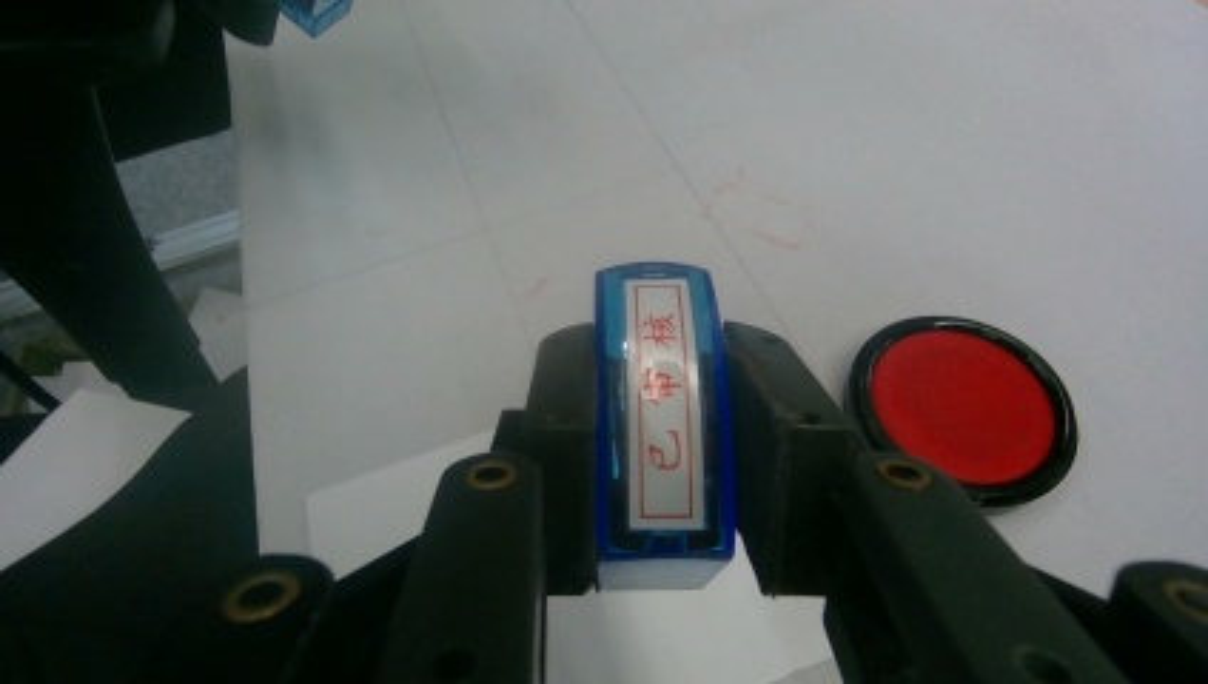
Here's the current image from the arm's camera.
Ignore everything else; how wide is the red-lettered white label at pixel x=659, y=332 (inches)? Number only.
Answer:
0.4
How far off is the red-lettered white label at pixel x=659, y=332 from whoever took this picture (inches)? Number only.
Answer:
3.6
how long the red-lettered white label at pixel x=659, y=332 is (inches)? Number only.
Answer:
1.5
